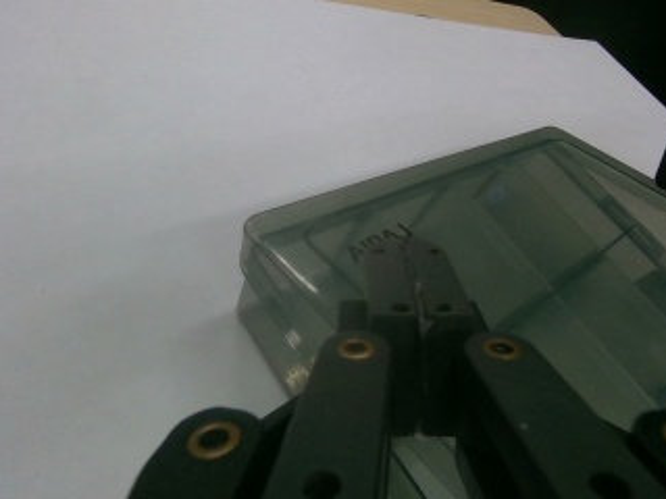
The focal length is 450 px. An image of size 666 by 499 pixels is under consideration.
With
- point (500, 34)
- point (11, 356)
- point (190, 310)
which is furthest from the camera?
point (500, 34)

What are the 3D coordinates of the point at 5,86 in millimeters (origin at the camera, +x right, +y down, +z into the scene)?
(-135, -68, 193)

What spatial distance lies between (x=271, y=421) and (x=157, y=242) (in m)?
0.13

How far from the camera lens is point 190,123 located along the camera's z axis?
21.7 centimetres

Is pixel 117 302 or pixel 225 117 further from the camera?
pixel 225 117

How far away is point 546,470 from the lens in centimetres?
4.7

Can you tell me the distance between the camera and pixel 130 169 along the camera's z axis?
19.0 cm

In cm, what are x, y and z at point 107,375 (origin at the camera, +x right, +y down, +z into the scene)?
(-6.9, 3.9, 14.1)

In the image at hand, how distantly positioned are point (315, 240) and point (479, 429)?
78 millimetres

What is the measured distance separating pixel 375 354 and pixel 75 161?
6.50 inches

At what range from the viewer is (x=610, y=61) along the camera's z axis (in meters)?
0.51

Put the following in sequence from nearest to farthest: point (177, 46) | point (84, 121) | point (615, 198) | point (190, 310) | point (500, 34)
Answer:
point (190, 310)
point (84, 121)
point (615, 198)
point (177, 46)
point (500, 34)

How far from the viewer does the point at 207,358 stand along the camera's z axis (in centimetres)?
15.5

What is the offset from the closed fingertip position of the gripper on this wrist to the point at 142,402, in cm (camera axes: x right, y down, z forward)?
(-7.3, 3.9, 2.7)

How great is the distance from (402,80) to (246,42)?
4.25 inches

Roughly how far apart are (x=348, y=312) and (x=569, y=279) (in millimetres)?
134

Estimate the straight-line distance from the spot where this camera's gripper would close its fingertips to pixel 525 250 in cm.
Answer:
9.5

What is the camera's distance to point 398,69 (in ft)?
1.04

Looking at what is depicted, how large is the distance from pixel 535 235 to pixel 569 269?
0.064 feet

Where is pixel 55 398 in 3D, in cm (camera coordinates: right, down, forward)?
(-8.0, 4.3, 13.3)

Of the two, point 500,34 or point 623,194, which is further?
point 500,34

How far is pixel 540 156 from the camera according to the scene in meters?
0.23

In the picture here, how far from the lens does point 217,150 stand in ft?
0.70

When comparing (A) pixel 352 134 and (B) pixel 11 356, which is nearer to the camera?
(B) pixel 11 356

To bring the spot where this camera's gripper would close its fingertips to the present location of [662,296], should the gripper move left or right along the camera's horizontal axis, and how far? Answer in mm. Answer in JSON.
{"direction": "right", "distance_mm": 129}

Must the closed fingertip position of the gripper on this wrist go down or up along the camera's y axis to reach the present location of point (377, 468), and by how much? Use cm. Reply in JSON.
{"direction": "down", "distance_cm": 1.6}

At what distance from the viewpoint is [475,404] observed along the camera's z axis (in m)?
0.07
